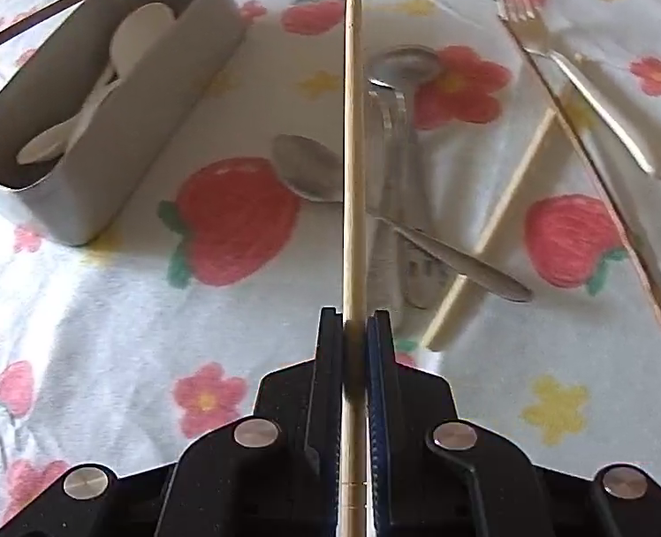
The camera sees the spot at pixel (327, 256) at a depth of 24.7 cm.
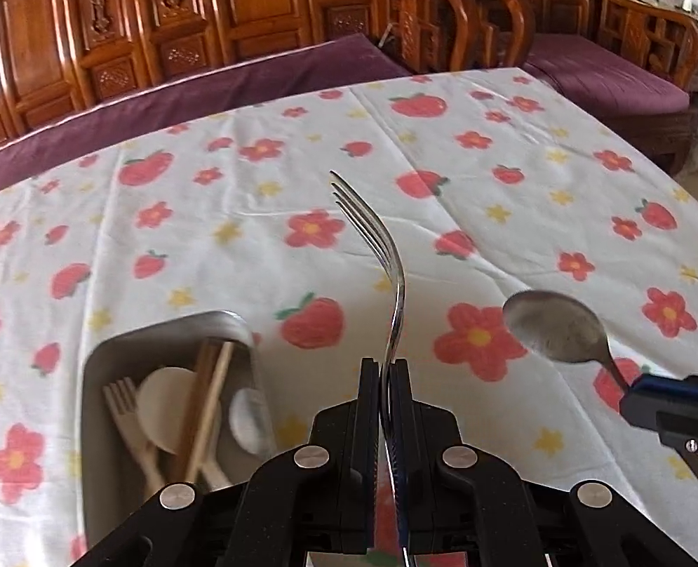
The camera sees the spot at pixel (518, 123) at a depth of 51.5 cm.
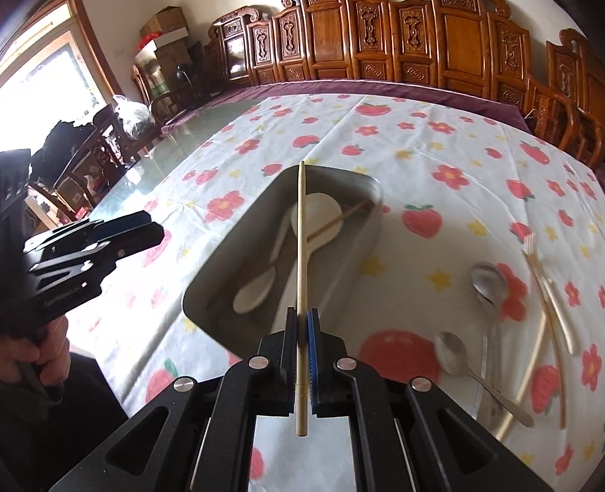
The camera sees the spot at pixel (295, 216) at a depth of 26.1 cm.
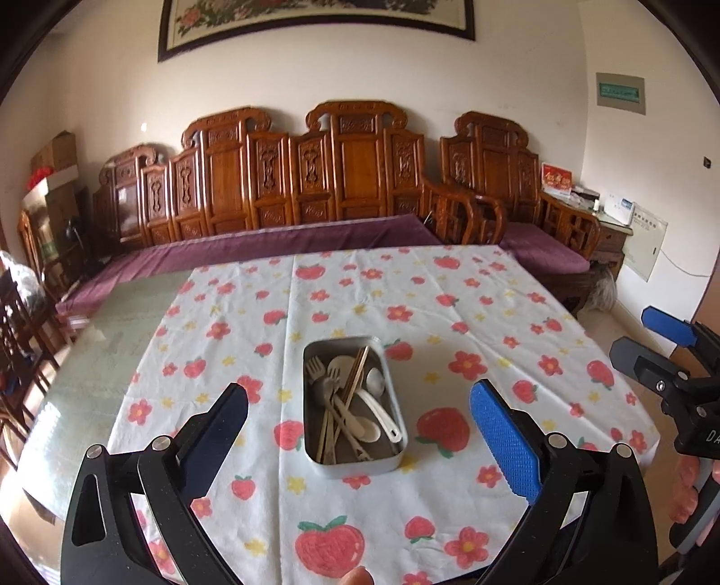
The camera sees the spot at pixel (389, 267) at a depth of 73.1 cm.
